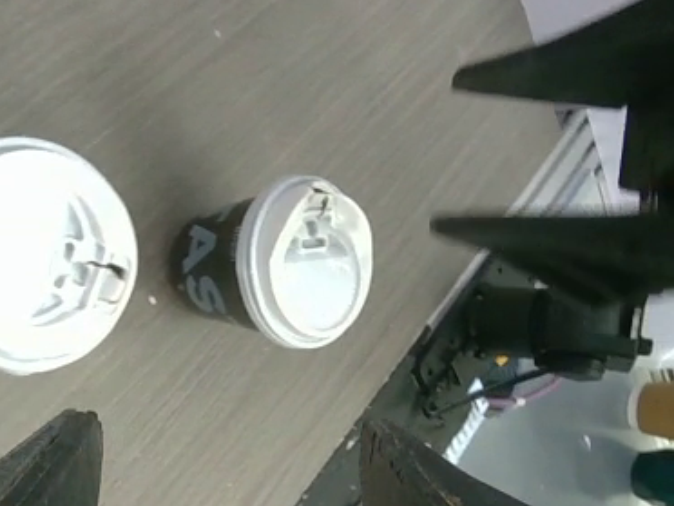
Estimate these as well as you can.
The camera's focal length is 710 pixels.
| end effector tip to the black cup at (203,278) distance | 9.6 inches. |
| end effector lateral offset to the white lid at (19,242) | 3.1 inches to the left. |
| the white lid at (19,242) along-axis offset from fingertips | 4.6 inches. |
